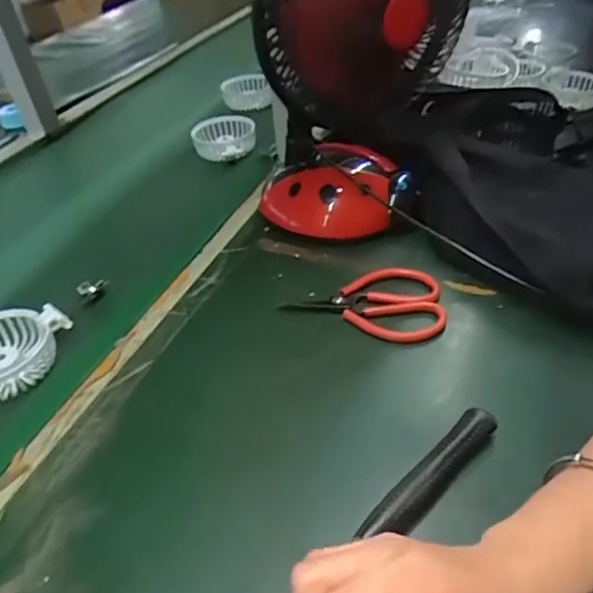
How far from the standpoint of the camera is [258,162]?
2.372 feet

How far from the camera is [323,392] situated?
453mm

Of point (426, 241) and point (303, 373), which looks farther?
point (426, 241)

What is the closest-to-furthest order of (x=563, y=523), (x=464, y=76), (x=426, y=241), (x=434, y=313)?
1. (x=563, y=523)
2. (x=434, y=313)
3. (x=426, y=241)
4. (x=464, y=76)

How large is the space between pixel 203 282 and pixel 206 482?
20.6 centimetres

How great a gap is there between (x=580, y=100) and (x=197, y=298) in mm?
540

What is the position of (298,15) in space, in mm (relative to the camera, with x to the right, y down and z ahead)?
(2, -222, 435)

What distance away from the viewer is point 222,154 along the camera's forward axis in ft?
2.376

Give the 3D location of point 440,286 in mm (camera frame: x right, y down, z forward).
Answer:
(137, -10, 512)

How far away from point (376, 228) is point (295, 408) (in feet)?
0.717

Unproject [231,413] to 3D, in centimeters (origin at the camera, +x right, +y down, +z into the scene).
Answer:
(-5.2, 9.4, 43.5)

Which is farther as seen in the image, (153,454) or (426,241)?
(426,241)

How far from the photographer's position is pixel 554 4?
2.541 feet

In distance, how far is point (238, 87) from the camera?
0.787 m

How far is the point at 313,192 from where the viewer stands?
566mm

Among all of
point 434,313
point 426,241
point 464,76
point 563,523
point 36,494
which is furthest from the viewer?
point 464,76

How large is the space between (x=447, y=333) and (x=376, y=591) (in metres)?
0.276

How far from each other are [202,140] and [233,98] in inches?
5.34

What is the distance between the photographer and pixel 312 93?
0.538 meters

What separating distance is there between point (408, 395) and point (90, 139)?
0.734 m

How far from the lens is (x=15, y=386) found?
455 mm

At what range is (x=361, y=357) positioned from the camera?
46.6cm

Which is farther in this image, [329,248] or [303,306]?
[329,248]
